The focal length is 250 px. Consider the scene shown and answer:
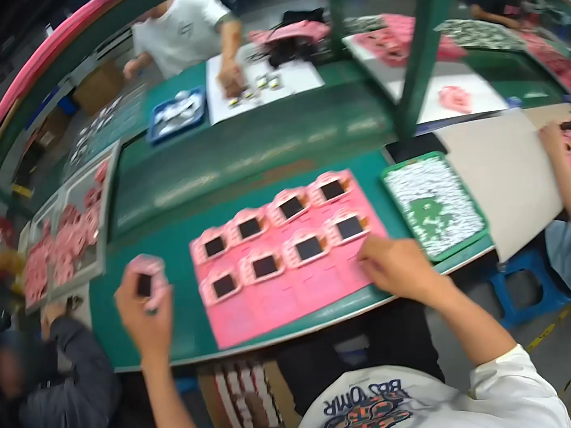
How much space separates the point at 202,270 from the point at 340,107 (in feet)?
1.77

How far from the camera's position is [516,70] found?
67.8 centimetres

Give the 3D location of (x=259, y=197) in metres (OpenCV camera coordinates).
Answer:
(-0.055, -0.035, 0.525)

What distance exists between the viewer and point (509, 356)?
219mm

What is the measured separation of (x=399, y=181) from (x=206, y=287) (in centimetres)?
43.4

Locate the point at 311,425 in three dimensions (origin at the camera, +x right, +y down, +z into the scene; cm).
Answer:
(2.6, 41.7, 36.3)

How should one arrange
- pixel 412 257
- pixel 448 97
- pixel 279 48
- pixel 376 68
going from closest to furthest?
pixel 412 257 < pixel 448 97 < pixel 376 68 < pixel 279 48

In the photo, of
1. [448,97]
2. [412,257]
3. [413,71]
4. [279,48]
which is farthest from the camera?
[279,48]

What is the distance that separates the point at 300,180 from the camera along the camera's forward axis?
52.2 centimetres

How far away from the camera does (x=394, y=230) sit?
435mm

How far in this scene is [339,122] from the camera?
63.5cm

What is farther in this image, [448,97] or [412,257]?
[448,97]

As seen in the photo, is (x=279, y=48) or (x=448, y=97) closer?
(x=448, y=97)

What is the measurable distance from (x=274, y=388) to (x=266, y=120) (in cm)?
102.6

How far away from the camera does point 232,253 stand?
18.67 inches

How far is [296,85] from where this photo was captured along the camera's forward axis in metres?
0.70

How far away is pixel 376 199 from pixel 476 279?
99.7cm

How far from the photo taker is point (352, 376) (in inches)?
18.13

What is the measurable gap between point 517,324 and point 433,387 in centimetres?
88.3

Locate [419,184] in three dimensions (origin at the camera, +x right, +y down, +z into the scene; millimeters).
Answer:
(270, -63, 458)

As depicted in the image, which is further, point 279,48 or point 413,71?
point 279,48

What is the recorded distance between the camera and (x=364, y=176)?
49.6 cm

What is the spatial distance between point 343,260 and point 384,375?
0.29 meters
